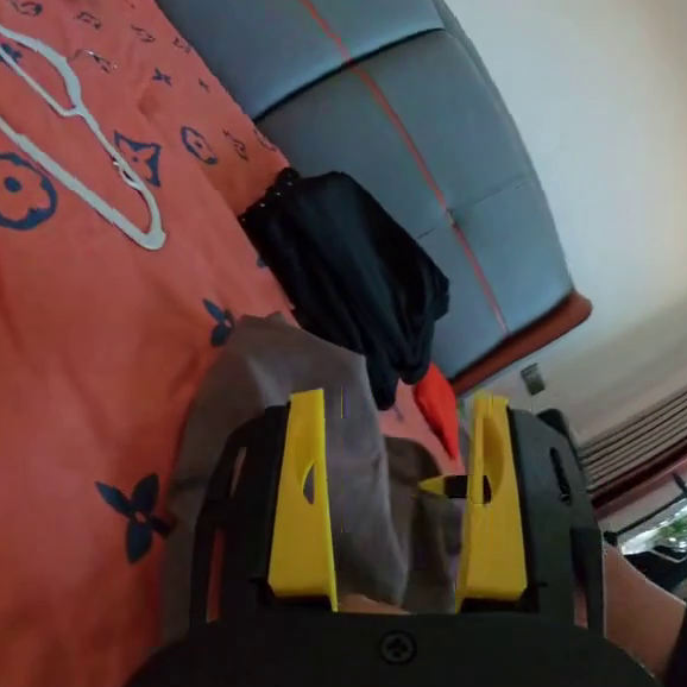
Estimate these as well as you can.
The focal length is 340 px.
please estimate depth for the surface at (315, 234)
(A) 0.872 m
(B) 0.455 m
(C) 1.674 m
B
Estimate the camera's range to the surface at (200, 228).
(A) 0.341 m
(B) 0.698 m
A
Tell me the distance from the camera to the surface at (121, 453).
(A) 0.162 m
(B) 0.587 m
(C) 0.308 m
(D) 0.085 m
A
